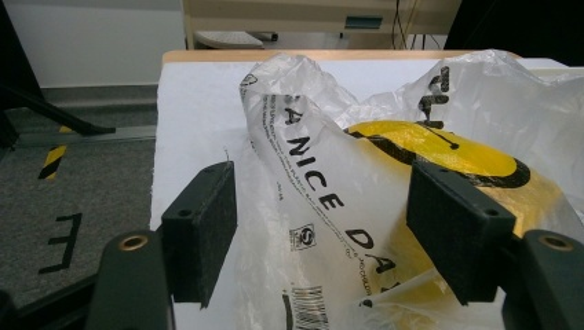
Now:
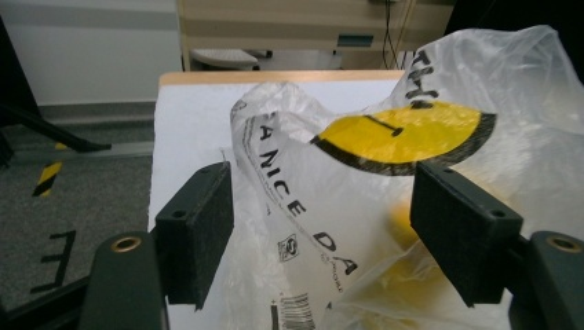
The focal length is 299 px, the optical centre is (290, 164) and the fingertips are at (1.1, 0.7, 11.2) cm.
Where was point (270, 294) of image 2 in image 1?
[282, 283]
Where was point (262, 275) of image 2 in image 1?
[273, 263]
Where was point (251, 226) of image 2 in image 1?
[261, 209]
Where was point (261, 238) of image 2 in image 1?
[272, 224]
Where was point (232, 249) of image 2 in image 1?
[243, 231]
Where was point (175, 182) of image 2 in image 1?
[179, 162]
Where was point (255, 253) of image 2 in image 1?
[266, 239]
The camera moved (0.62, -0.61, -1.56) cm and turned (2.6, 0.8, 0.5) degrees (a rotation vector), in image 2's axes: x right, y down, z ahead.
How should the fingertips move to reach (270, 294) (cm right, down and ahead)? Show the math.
Match in image 1: (282, 283)
Lens distortion: small
With the camera's turn undone = (282, 283) rotated by (-2.6, -0.8, -0.5) degrees = (279, 299)
Disparity in x = 279 − 270 = 9 px, too small to triangulate
Estimated depth ≈ 20.3 cm
Right of the camera = (x − centre x) × depth ÷ focal length = (270 − 290) × 20.3 ÷ 299 = -1.4 cm
Down from the camera = (y − centre y) × depth ÷ focal length = (294 − 164) × 20.3 ÷ 299 = 8.8 cm
Offset = (right, down, depth) − fingertips = (-1.4, 8.8, 20.3) − (1.1, 0.7, 11.2) = (-2.5, 8.1, 9.1) cm
Would closing now pinch that exact spot? no
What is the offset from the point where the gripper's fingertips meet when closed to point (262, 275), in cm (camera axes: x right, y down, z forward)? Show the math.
Match in image 1: (273, 263)
Lens distortion: small
With the camera's turn undone = (273, 263) rotated by (-2.6, -0.8, -0.5) degrees = (269, 279)
Disparity in x = 269 − 262 = 7 px, too small to triangulate
Estimated depth ≈ 21.2 cm
Right of the camera = (x − centre x) × depth ÷ focal length = (262 − 290) × 21.2 ÷ 299 = -2.0 cm
Down from the camera = (y − centre y) × depth ÷ focal length = (275 − 164) × 21.2 ÷ 299 = 7.9 cm
Offset = (right, down, depth) − fingertips = (-2.0, 7.9, 21.2) − (1.1, 0.7, 11.2) = (-3.1, 7.2, 10.0) cm
Would closing now pinch that exact spot? no
